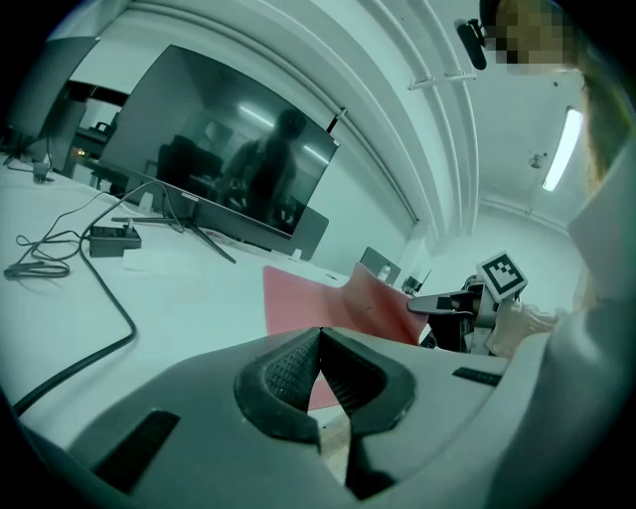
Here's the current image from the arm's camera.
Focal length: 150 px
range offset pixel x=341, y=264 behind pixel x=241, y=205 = 95 centimeters.
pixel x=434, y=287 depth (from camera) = 224 centimeters.
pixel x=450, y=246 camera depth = 223 centimeters.
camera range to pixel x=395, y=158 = 108 centimeters.
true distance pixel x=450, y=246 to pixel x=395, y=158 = 221 centimeters.
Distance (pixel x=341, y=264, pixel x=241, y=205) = 106 centimeters.
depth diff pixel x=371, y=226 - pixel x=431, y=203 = -26 centimeters.
